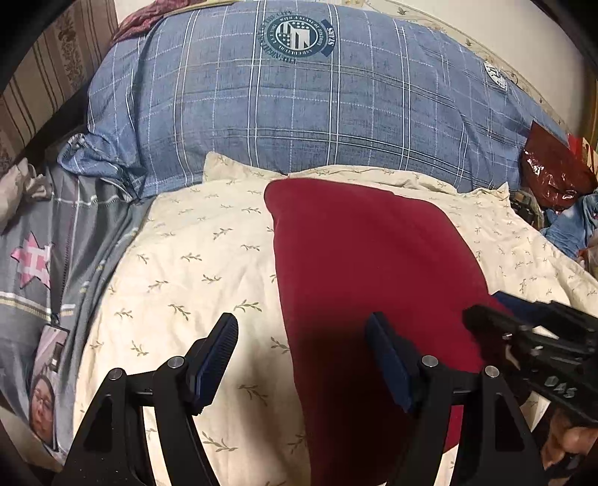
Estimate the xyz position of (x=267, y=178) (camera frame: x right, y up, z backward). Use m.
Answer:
(-0.054, 0.132, -0.391)

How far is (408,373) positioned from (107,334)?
0.249 metres

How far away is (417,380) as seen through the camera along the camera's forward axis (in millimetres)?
65

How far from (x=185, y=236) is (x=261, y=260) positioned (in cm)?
10.8

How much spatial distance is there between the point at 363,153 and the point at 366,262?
1.050 feet

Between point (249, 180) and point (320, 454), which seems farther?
point (249, 180)

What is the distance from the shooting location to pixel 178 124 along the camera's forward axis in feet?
1.130

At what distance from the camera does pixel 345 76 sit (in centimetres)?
33.8

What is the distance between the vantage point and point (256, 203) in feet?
1.062

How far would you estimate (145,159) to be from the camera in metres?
0.361

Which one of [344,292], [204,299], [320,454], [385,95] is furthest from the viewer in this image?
[385,95]

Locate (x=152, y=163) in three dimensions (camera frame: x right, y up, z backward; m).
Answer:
(-0.286, 0.180, -0.369)

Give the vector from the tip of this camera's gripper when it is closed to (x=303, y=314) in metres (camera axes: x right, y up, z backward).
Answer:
(0.003, -0.001, -0.008)

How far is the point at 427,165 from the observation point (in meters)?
0.410

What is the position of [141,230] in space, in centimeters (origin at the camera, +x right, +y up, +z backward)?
(-23.5, 3.7, -29.2)

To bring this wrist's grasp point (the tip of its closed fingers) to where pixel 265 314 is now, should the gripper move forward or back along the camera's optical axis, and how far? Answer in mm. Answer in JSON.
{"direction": "forward", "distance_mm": 58}

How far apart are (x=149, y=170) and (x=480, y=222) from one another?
2.107 ft

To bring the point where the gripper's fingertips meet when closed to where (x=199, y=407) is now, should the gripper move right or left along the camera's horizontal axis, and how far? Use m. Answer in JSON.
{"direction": "left", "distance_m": 0.033}

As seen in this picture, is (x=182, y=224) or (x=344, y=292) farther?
(x=182, y=224)

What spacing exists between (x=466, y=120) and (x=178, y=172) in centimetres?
62.5

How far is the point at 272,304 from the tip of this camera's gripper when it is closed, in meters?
0.070

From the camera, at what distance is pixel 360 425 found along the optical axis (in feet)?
0.319

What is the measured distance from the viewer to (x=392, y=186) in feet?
1.352

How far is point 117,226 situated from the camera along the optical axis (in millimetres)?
294

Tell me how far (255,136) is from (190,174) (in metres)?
0.141

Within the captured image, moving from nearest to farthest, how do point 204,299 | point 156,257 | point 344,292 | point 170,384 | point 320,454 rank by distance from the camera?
1. point 170,384
2. point 320,454
3. point 344,292
4. point 204,299
5. point 156,257

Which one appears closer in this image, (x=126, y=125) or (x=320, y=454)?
(x=320, y=454)
